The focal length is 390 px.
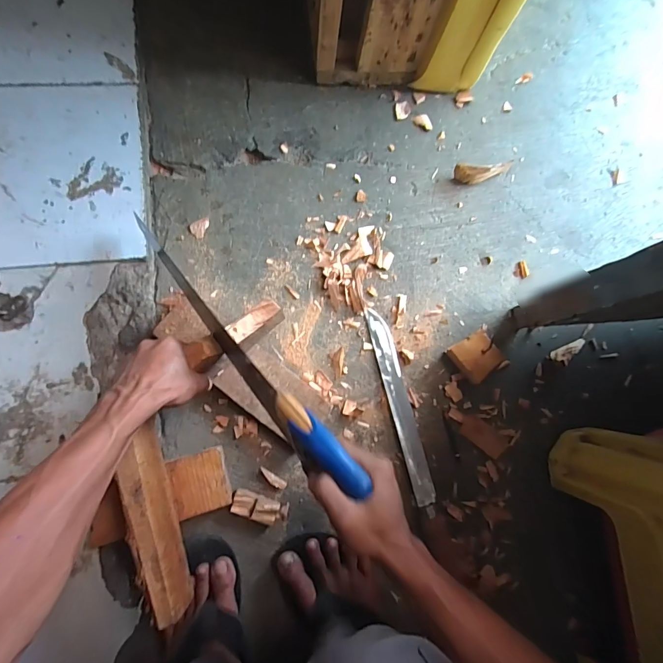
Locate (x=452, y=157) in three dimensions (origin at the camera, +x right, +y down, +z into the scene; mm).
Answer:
(209, -300, 660)

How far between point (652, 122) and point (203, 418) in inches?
36.58

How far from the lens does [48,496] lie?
1.021 feet

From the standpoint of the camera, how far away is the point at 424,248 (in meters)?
0.637

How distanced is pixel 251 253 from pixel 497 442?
1.580 feet

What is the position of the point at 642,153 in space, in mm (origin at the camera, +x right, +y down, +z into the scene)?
(556, -318, 679)

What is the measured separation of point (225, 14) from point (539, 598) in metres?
1.073

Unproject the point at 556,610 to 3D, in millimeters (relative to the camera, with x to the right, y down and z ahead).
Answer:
(338, 419, 583)

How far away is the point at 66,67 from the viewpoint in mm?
615

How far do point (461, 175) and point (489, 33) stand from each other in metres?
0.198

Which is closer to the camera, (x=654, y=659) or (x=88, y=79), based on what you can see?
(x=654, y=659)

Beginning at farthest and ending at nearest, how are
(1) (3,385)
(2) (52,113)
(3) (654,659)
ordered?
(2) (52,113) → (1) (3,385) → (3) (654,659)

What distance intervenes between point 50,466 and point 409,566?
324 millimetres

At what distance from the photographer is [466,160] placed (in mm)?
662

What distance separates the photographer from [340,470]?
365 millimetres

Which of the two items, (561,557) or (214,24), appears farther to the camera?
(214,24)

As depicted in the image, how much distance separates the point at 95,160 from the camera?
23.67 inches

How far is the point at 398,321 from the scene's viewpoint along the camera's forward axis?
616 millimetres

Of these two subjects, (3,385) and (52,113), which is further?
(52,113)

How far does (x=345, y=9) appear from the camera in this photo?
542 mm

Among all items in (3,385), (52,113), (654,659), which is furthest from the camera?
(52,113)

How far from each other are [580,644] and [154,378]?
68.1cm

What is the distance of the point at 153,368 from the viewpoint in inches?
16.98
